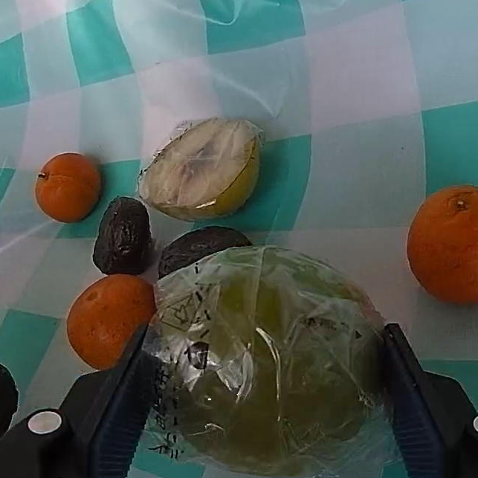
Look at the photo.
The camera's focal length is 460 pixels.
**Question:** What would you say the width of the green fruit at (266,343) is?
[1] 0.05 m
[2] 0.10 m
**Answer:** 1

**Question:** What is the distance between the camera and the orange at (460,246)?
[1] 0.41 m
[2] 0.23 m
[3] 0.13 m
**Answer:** 3

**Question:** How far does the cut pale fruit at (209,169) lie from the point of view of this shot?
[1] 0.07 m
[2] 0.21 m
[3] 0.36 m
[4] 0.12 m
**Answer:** 2

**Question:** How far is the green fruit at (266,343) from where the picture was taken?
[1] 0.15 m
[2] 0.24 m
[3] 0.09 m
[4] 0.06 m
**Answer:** 3

